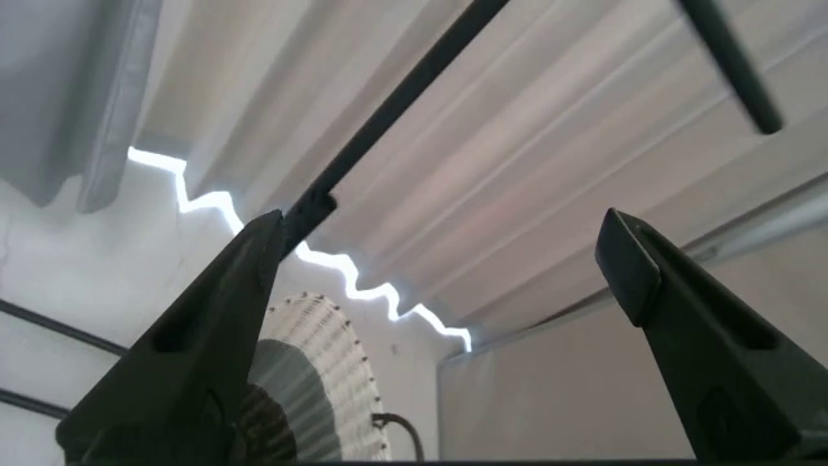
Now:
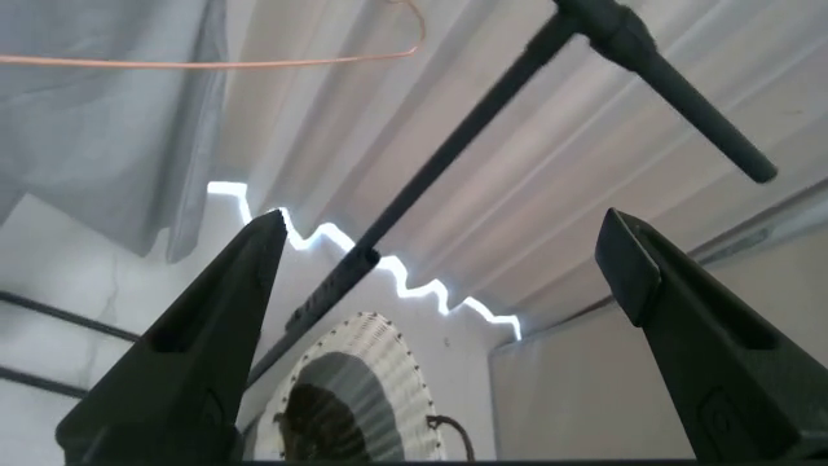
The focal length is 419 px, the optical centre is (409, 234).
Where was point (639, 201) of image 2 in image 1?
[600, 209]
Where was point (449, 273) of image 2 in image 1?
[402, 277]
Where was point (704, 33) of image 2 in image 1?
[676, 37]
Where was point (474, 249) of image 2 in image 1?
[431, 250]
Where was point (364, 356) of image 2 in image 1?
[304, 347]
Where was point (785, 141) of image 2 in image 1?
[739, 158]
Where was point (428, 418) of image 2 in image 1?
[374, 417]
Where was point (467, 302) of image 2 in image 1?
[418, 310]
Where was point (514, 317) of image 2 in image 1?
[465, 330]
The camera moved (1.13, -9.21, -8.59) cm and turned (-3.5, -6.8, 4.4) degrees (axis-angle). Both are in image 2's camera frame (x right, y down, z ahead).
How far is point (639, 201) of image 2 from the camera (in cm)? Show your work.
Same point in image 1: (600, 209)
Lens distortion: small
Corrected for the turn = (600, 209) rotated by (3.5, 6.8, -4.4) degrees = (662, 163)
Parallax in y = 163 - 201 = -38 px
Pixels from centre = 163 - 234 = -71 px
Depth = (focal length · move down - pixels from centre · move ahead) / parallax = (419 · (-9.21) - (-71) · (-8.59)) / (-38) = (-3858.99 - 609.89) / (-38) = -4468.88 / (-38) = 117.6 cm
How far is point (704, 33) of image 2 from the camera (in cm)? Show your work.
Same point in image 1: (676, 37)
Lens distortion: small
Corrected for the turn = (676, 37) rotated by (3.5, 6.8, -4.4) degrees = (744, -40)
Parallax in y = -40 - 33 = -73 px
Pixels from centre = -40 - 234 = -274 px
Depth = (focal length · move down - pixels from centre · move ahead) / parallax = (419 · (-9.21) - (-274) · (-8.59)) / (-73) = (-3858.99 - 2353.66) / (-73) = -6212.65 / (-73) = 85.1 cm
